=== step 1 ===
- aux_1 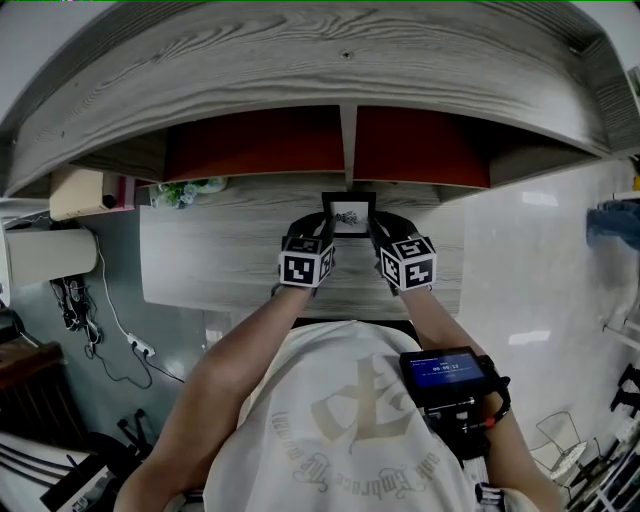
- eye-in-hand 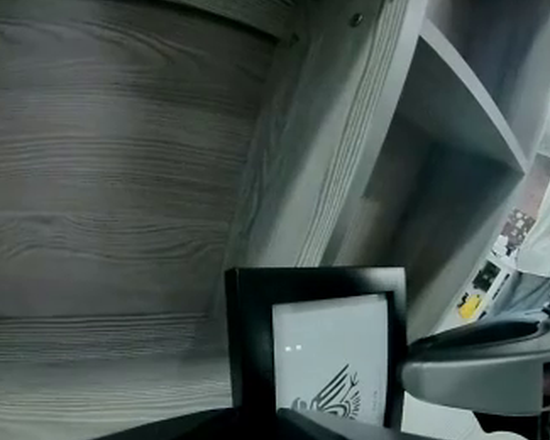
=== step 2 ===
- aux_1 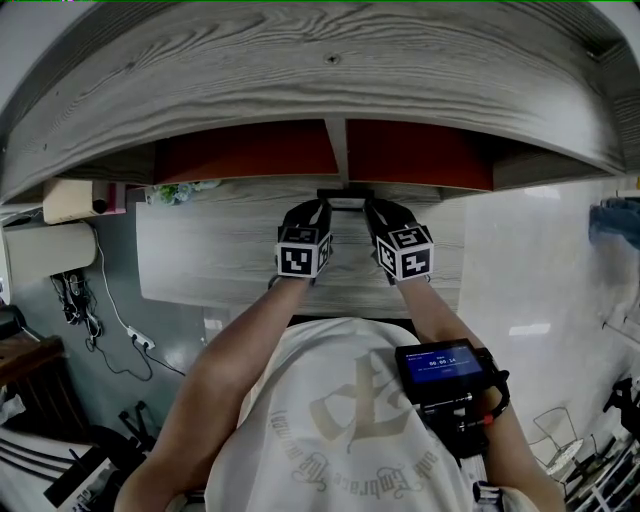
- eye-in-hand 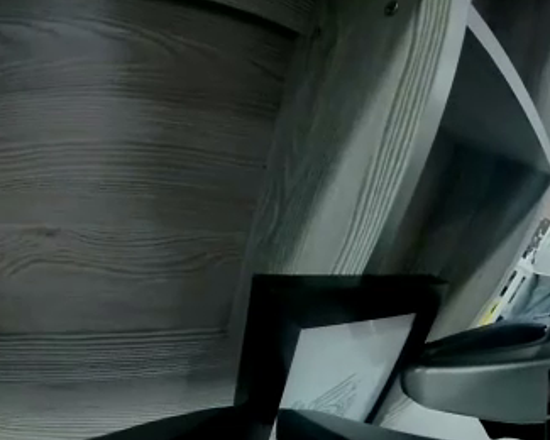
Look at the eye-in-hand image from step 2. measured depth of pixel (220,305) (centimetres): 24.6
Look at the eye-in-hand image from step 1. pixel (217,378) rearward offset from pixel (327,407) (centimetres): 8.8
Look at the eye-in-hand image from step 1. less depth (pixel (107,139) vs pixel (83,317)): pixel (107,139)
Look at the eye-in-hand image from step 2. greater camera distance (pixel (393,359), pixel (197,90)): pixel (197,90)
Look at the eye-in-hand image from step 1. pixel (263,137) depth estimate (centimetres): 21.6
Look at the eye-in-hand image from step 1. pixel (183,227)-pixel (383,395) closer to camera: pixel (383,395)
